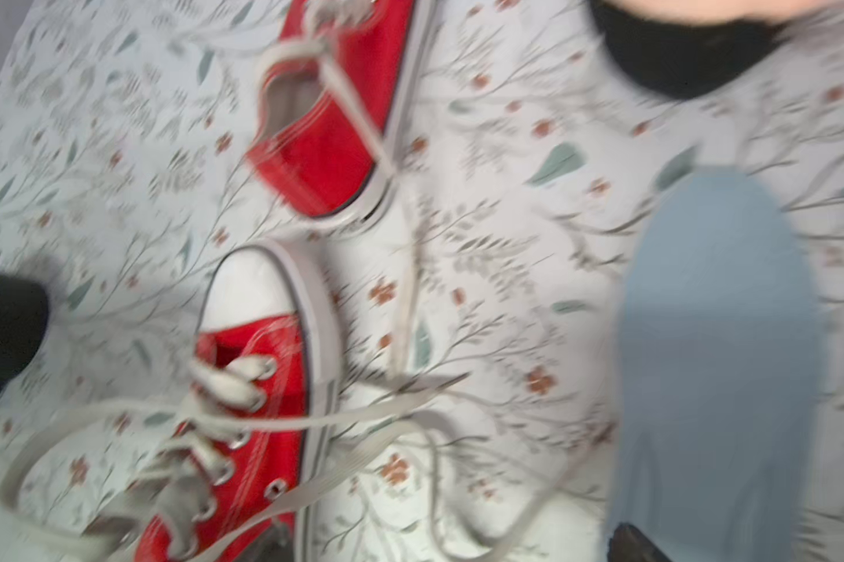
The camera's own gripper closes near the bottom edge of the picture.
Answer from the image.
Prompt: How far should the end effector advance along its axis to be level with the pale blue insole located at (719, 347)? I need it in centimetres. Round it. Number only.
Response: 9

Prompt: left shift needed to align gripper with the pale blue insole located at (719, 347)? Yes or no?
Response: no

